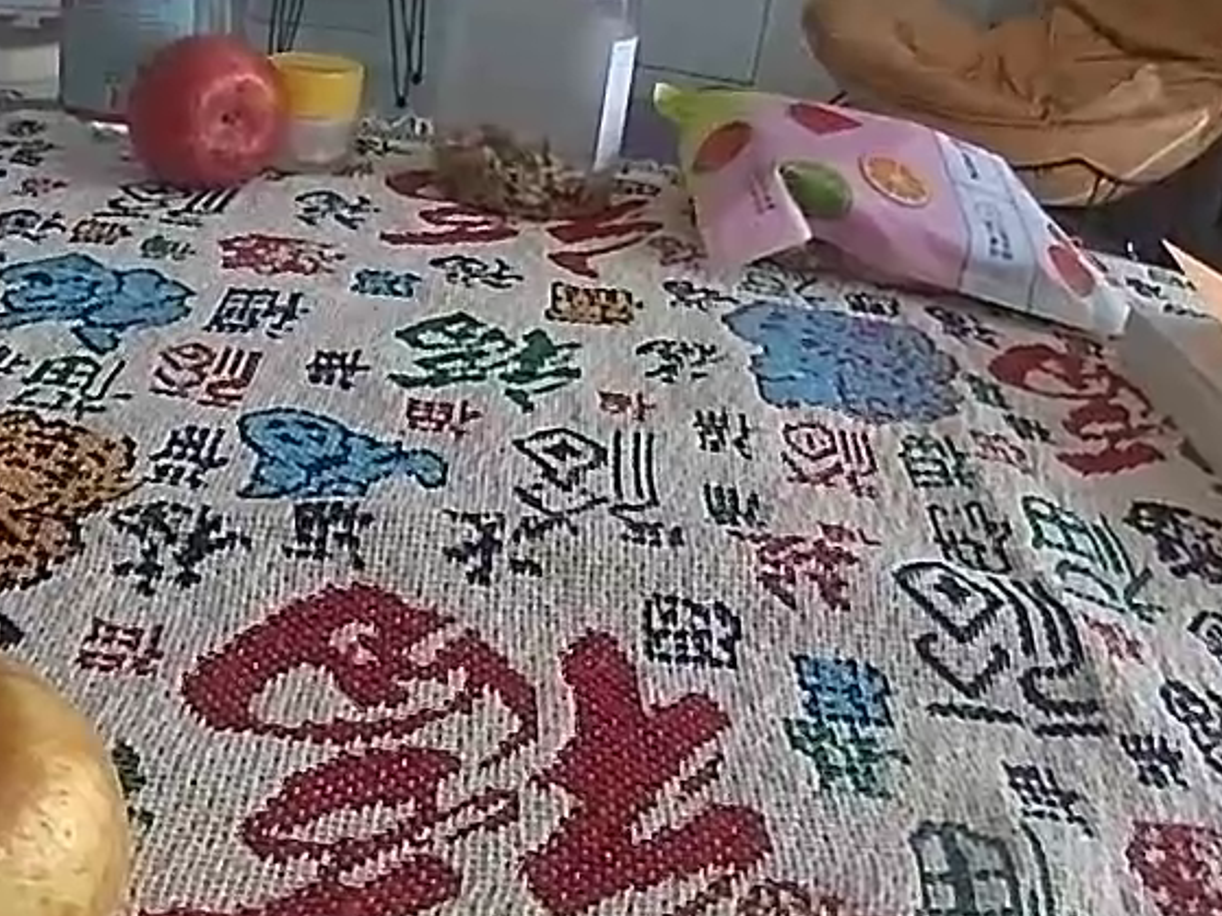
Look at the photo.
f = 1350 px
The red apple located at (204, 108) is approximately 6 centimeters in width.
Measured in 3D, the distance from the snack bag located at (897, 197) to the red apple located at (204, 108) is 28 centimeters.
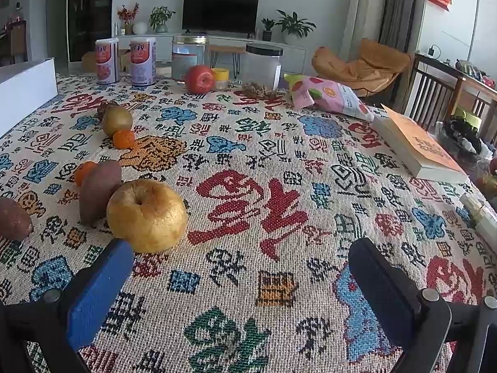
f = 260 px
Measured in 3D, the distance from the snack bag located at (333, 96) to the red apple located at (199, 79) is 29 centimeters.
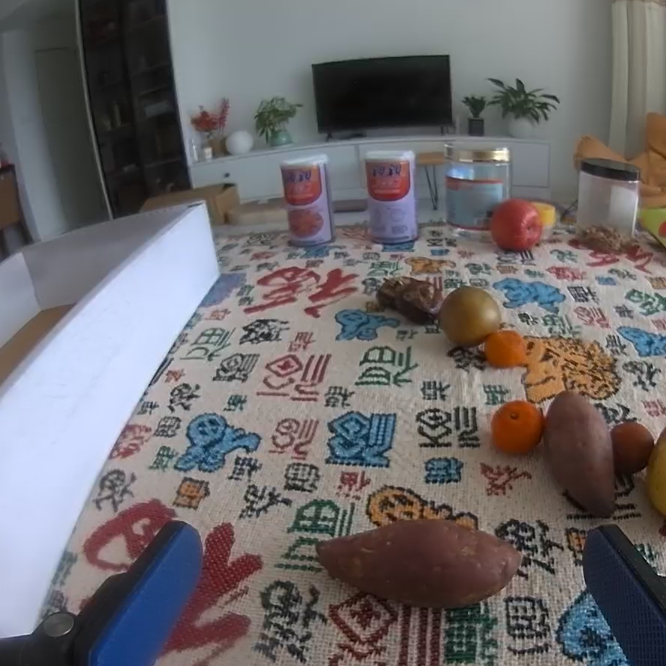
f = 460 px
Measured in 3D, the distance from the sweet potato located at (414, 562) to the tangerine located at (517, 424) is 11 centimeters.
